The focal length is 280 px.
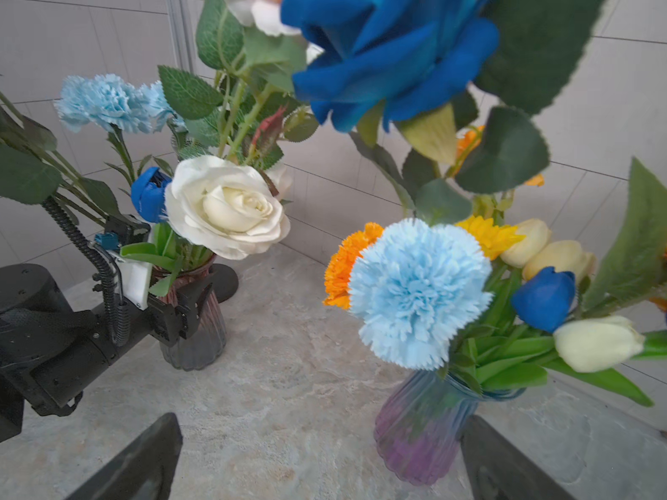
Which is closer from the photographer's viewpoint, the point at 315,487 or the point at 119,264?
the point at 119,264

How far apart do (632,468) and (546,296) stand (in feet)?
1.462

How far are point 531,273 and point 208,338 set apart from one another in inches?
17.14

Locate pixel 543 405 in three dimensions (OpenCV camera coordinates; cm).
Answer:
(35.1, 24.4, 48.2)

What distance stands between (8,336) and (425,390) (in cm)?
37.5

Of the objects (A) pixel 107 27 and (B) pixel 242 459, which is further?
(A) pixel 107 27

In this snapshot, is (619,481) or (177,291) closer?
(177,291)

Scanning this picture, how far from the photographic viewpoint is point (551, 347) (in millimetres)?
214

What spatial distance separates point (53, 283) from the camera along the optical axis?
0.787 ft

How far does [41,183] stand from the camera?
21.1 cm

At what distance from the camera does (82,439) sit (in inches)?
14.13

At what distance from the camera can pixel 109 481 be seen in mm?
60

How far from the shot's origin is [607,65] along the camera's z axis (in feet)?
1.186

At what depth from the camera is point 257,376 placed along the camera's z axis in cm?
46.0

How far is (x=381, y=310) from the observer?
140 millimetres

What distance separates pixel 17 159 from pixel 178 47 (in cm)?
59.3

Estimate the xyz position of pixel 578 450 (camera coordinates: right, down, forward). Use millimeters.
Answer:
(367, 281, 432)

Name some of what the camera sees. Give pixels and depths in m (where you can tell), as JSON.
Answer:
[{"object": "smoky grey-pink ribbed glass vase", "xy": [198, 343]}, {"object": "big dark blue rose bloom", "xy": [390, 58]}, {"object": "small dark blue tulip bud", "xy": [149, 194], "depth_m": 0.208}, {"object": "marbled stone worktop", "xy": [276, 392], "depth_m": 0.444}, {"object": "purple-to-blue ribbed glass vase", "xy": [421, 439]}, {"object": "single light blue carnation", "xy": [416, 290], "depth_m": 0.132}]
